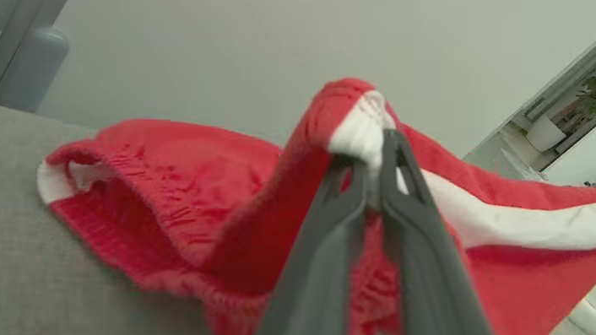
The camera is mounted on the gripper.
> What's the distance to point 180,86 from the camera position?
Depth: 58.9 cm.
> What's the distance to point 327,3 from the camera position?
Depth: 55.7 cm.
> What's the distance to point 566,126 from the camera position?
Depth: 414.8 cm.
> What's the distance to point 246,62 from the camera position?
Depth: 59.1 cm.
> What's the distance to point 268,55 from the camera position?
Depth: 59.3 cm.
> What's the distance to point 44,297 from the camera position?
Depth: 16.1 cm.
